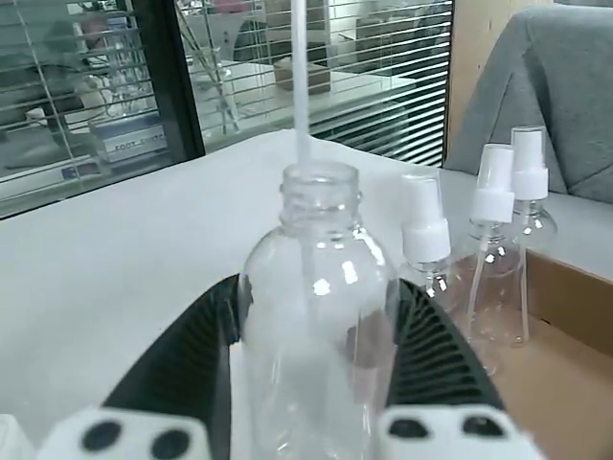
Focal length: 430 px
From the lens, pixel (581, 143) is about 427 millimeters away.
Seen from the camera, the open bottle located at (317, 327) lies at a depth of 120 millimeters.
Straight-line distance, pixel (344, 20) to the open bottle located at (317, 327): 1024 millimeters.
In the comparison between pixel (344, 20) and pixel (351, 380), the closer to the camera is pixel (351, 380).
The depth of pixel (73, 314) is 365 millimeters.
